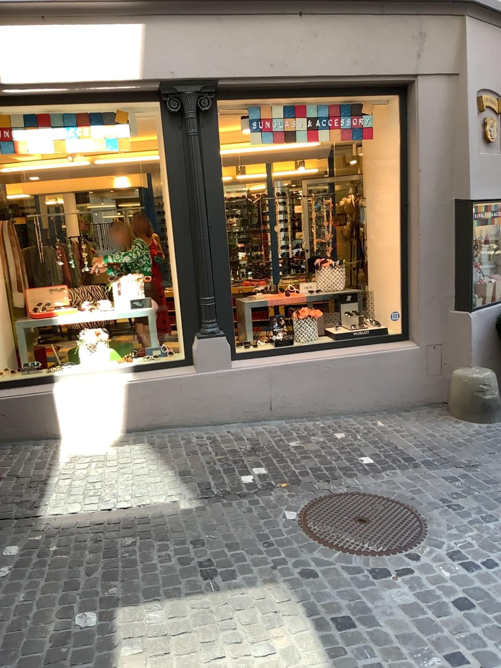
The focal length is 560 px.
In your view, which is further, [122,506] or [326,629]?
[122,506]

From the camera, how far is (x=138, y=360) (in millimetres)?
4848

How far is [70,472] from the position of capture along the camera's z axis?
3949 mm

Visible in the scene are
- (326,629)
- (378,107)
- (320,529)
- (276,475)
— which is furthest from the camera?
(378,107)

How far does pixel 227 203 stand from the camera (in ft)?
16.1

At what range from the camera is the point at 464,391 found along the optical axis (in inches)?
188

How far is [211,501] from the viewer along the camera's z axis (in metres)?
3.51

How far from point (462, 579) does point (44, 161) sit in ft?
13.1

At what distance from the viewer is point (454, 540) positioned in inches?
118

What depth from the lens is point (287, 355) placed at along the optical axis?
4961 mm

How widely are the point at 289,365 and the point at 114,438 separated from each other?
1.59 meters

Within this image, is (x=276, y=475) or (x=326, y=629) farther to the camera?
(x=276, y=475)

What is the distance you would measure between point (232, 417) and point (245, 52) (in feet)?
9.71

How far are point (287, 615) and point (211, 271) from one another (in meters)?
2.96

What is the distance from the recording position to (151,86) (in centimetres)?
420

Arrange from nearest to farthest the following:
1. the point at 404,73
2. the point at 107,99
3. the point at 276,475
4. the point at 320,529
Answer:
the point at 320,529
the point at 276,475
the point at 107,99
the point at 404,73

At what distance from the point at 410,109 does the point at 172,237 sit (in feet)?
7.47

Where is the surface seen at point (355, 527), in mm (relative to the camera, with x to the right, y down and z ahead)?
(581, 1096, 3135)

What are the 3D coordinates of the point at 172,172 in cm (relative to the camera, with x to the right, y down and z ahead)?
(-64, -129, 449)

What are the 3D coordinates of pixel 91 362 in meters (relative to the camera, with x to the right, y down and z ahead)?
(-1.34, 0.26, 4.67)

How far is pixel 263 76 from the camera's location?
4344mm

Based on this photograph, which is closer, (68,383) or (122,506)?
(122,506)

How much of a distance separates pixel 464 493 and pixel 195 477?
1.77m
